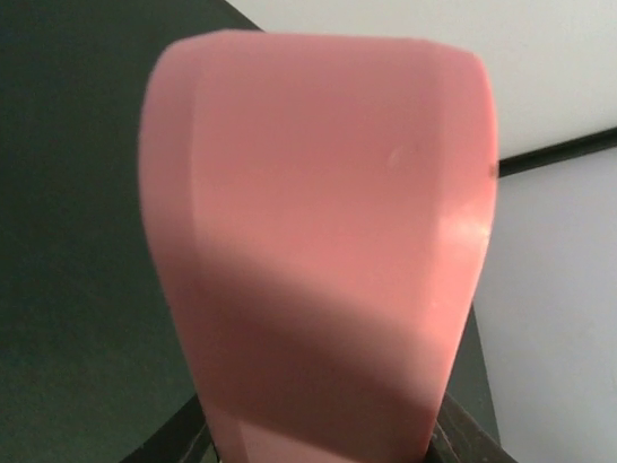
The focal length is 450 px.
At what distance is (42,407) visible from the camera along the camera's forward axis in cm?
16.6

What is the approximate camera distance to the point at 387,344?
0.06 meters

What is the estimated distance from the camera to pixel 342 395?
2.37 inches

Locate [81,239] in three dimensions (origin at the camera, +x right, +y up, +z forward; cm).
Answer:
(-9.8, -0.4, 19.4)

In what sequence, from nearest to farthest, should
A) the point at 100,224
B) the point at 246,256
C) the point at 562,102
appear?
the point at 246,256, the point at 100,224, the point at 562,102

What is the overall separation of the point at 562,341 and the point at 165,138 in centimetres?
85.8

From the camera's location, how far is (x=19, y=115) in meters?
0.18

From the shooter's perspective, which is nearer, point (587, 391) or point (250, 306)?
point (250, 306)

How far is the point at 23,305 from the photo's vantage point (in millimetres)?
168

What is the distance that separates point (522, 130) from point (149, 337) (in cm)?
67.9

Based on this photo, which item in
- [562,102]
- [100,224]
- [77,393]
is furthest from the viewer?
[562,102]

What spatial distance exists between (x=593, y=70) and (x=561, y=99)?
0.07 meters

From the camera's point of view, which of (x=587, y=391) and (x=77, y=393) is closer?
(x=77, y=393)

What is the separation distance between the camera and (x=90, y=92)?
21.5 cm

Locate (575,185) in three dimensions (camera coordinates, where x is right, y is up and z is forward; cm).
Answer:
(48.2, 8.3, 78.2)

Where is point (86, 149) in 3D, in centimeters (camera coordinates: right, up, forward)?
(-10.2, 3.8, 20.5)

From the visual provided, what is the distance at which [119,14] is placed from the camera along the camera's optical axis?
241 mm

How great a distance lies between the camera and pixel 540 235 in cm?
79.6

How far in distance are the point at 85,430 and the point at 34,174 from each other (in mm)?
105

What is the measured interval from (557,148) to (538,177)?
0.200 ft

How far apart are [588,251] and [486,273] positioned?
0.17 meters

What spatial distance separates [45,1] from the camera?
20.5 centimetres

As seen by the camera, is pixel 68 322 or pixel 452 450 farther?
pixel 68 322
